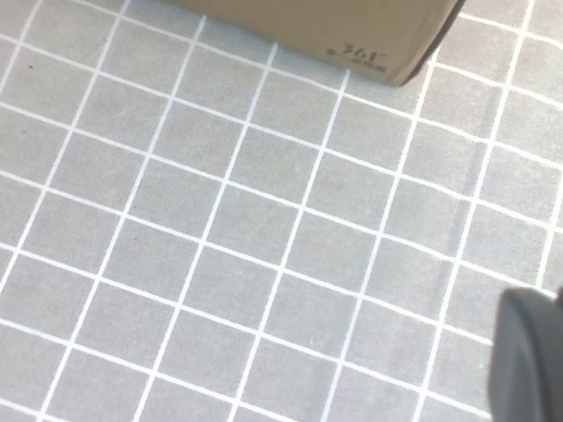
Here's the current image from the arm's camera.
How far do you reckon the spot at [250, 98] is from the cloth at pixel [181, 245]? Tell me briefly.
Around 10.0 centimeters.
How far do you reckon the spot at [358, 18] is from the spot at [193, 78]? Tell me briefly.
Around 11.0 centimeters.
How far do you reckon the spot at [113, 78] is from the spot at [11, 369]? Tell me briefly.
Around 17.9 centimeters.
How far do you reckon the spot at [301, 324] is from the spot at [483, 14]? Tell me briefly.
Around 23.2 centimeters.
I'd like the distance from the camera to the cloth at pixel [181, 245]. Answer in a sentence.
The cloth at pixel [181, 245] sits about 43.5 centimeters away.
